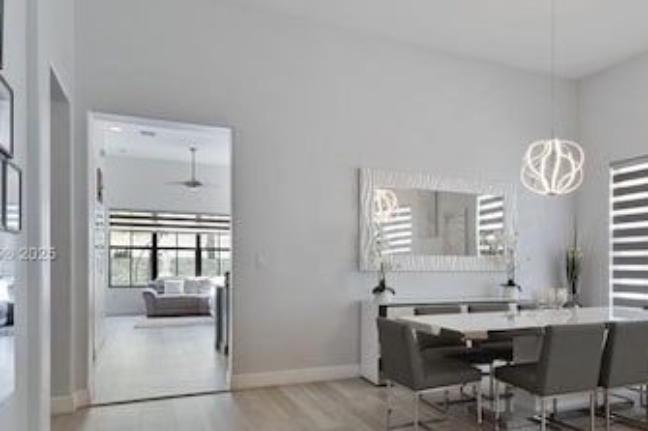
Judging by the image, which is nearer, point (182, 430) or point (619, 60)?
point (182, 430)

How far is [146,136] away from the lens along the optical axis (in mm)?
9812

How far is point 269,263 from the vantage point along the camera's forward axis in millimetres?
4993

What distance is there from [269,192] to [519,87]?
3.14 m

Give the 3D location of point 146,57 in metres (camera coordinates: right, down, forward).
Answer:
(-1.37, -1.26, 4.86)

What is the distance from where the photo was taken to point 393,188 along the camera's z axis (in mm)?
5426

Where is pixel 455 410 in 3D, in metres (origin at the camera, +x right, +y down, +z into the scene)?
(1.00, 1.48, 3.90)

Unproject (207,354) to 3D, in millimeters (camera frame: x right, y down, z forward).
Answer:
(-1319, 1683, 6769)

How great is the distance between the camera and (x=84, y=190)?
4.59 metres

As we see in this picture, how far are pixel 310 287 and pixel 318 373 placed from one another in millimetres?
805

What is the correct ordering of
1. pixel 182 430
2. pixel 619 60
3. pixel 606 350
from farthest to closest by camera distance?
pixel 619 60 → pixel 182 430 → pixel 606 350

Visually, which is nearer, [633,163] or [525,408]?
[525,408]

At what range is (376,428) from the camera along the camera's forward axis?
139 inches

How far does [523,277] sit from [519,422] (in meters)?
2.63

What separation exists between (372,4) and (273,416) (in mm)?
3500

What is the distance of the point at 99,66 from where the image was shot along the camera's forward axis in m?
4.74

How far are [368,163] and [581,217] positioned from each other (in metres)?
2.73

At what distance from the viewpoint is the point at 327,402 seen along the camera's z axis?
4.24 m

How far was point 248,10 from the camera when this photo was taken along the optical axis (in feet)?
16.9

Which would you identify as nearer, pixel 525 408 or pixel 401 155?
pixel 525 408

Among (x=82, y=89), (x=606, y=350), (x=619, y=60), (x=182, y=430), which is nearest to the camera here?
(x=606, y=350)

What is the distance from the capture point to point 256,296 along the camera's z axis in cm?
492

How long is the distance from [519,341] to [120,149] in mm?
9596
